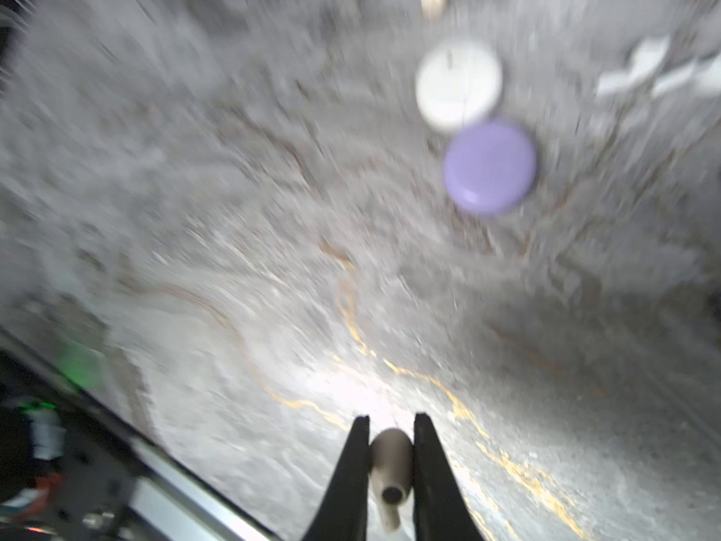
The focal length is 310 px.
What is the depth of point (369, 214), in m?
0.20
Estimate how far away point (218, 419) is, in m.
0.21
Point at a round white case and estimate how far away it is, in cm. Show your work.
Position in the image: (458, 84)
Endpoints: (439, 43), (477, 121)
Apparent size = sqrt((477 - 439)^2 + (121 - 43)^2) = 87 px
Actual size: about 5.1 cm
Depth = focal length * actual size / apparent size = 310 * 5.1 / 87 = 18.2 cm
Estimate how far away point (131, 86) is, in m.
0.27
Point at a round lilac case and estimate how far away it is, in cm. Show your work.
Position in the image: (491, 166)
Endpoints: (443, 167), (538, 167)
Apparent size = 538 - 443 = 95 px
Actual size: about 4.8 cm
Depth = focal length * actual size / apparent size = 310 * 4.8 / 95 = 15.7 cm
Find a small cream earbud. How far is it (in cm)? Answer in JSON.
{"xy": [391, 456], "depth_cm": 8.1}
